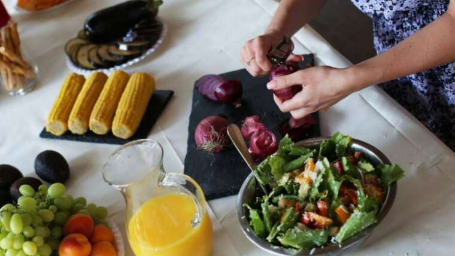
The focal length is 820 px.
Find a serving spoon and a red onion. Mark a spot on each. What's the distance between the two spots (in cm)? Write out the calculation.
Serving spoon: at (243, 150), depth ≈ 149.5 cm
Red onion: at (220, 88), depth ≈ 170.2 cm
Offset across the image ≈ 13.0 cm
Depth offset = 170.2 − 149.5 = 20.7 cm
Straight-line distance = √(offset across the image² + depth offset²) = √(13.0² + 20.7²) = 24.4 cm
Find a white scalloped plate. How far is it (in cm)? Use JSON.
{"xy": [126, 63], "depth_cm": 192.1}
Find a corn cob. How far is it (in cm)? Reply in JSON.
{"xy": [133, 104], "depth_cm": 174.4}
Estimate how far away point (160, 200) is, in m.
1.42
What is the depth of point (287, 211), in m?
1.34
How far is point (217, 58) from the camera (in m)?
1.88
